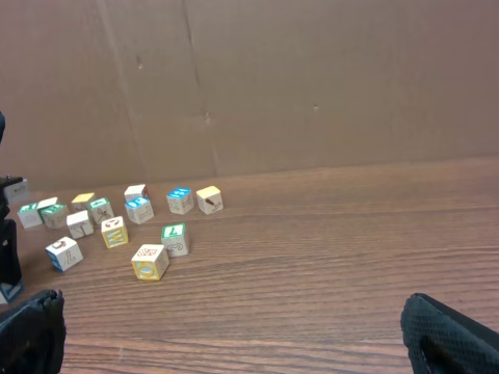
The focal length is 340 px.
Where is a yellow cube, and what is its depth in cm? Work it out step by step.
Position in the image: (113, 229)
Opposite edges: (110, 218), (118, 245)
Apparent size = √((118 - 110)² + (245 - 218)²) = 28 px
Actual size ≈ 4.1 cm
Distance from the camera = focal length · actual size / apparent size = 340 · 4.1 / 28 = 49.8 cm
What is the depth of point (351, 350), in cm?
28.1
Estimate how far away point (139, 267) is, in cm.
39.7
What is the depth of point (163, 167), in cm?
67.1
